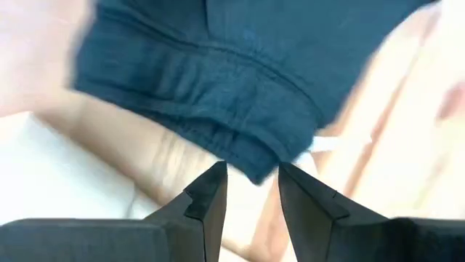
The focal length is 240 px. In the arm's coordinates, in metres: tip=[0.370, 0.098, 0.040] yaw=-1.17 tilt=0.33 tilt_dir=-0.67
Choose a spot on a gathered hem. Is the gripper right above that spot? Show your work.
Gathered hem: at (217, 80)
Where the gripper would land: (226, 147)
Offset right in the image ≈ -0.005 m
Offset up in the image ≈ 0.044 m
Image right, in the arm's axes = (cos(yaw), sin(yaw)) = (cos(-1.17), sin(-1.17)) = (0.390, -0.921)
Image up, in the arm's axes = (-sin(yaw), cos(yaw)) = (0.921, 0.390)
Move = offset right · image right + offset up · image up = -0.005 · (0.390, -0.921) + 0.044 · (0.921, 0.390) = (0.039, 0.022) m
New position = tip + move = (0.370, 0.098) + (0.039, 0.022) = (0.409, 0.120) m
Distance to move = √(0.039² + 0.022²) = 0.045 m
Lined up (within 0.02 m)? 0.045 ≥ 0.02, so no
